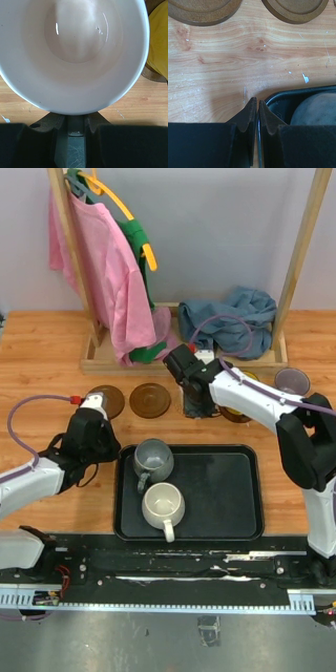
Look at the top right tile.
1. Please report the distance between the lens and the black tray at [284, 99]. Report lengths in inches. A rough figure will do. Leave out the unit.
7
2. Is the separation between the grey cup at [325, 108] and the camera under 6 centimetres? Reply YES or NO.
NO
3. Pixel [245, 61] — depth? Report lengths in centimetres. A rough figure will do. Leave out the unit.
17
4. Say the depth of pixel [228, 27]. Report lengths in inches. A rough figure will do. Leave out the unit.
7
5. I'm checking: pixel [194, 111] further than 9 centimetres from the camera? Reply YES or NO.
YES
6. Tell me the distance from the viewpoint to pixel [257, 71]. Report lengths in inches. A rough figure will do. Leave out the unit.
7
